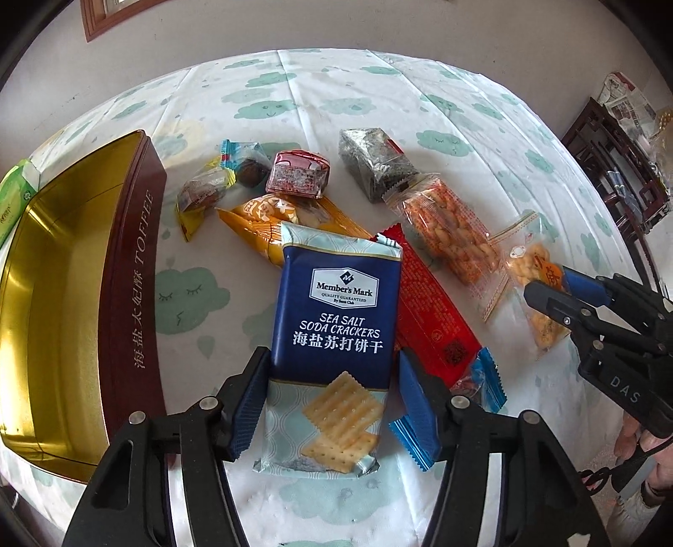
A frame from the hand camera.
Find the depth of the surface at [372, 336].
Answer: 11.1 centimeters
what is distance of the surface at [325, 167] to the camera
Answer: 13.7 centimeters
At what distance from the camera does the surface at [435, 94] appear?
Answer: 28.8 centimeters
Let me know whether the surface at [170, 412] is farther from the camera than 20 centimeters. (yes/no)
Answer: no
